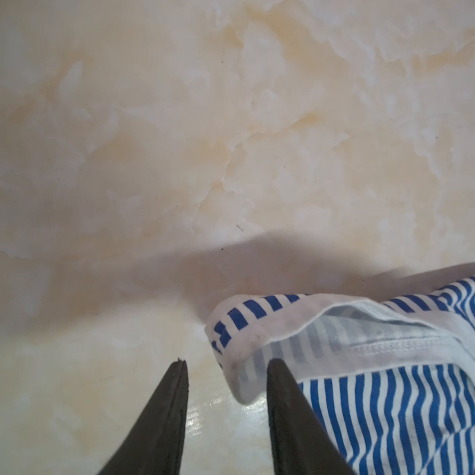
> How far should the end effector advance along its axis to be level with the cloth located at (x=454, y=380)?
1.7 inches
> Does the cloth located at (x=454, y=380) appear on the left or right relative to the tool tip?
right
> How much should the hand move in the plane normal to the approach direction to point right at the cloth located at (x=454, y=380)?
5.6 inches right, 2.4 inches down
